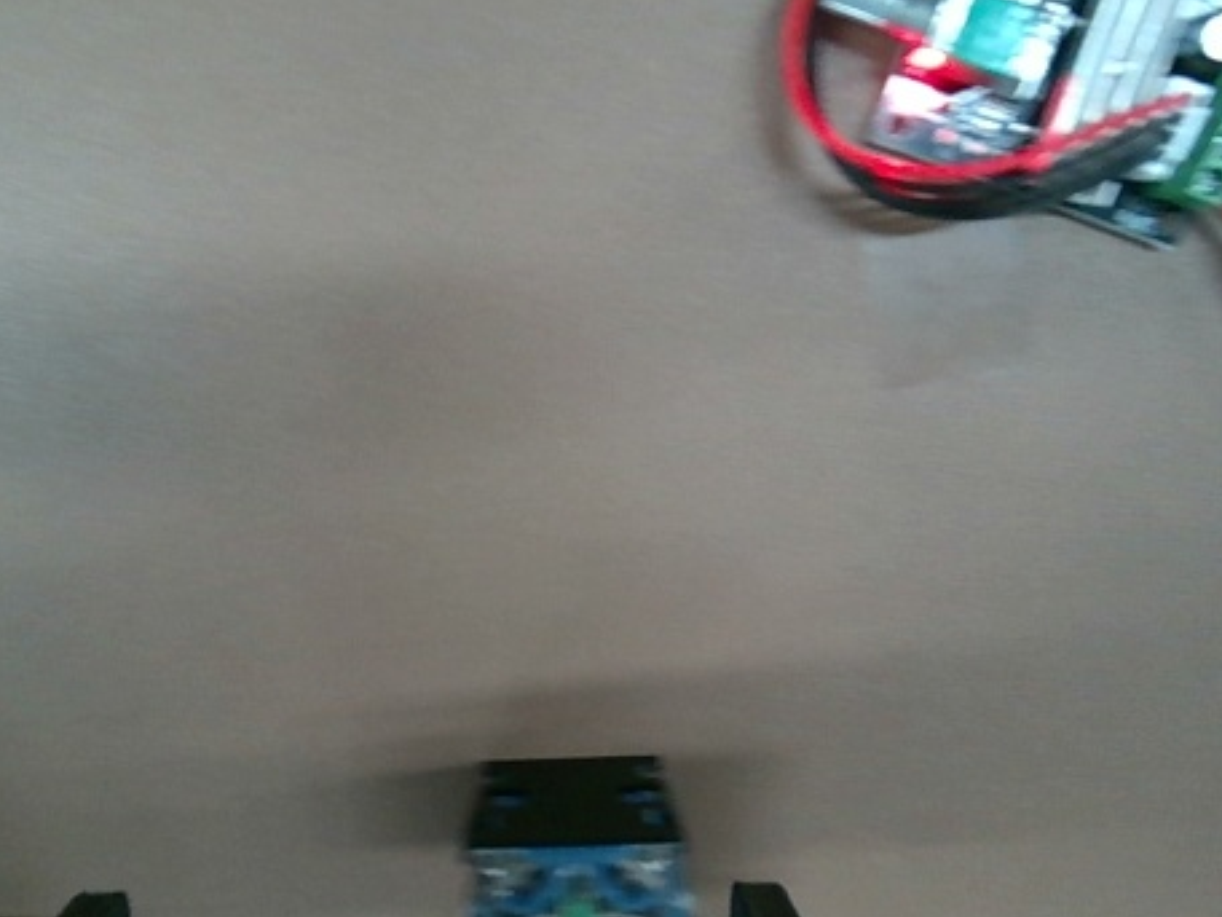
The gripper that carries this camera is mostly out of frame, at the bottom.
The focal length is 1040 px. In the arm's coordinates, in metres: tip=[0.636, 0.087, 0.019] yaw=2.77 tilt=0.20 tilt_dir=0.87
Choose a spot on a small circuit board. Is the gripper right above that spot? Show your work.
Small circuit board: at (1067, 25)
Going straight down, the gripper lands at: (454, 820)
Gap right in the image ≈ 0.090 m
Gap up in the image ≈ 0.130 m
Image right, in the arm's axes = (cos(yaw), sin(yaw)) = (cos(2.77), sin(2.77)) = (-0.932, 0.363)
Image up, in the arm's axes = (-sin(yaw), cos(yaw)) = (-0.363, -0.932)
Move = gap right × image right + gap up × image up = 0.090 × (-0.932, 0.363) + 0.130 × (-0.363, -0.932) = (-0.131, -0.088) m
New position = tip + move = (0.636, 0.087) + (-0.131, -0.088) = (0.505, -0.001) m
Length of the move = √((-0.131)² + (-0.088)²) = 0.158 m
Lined up (within 0.02 m)? 0.158 ≥ 0.02, so no
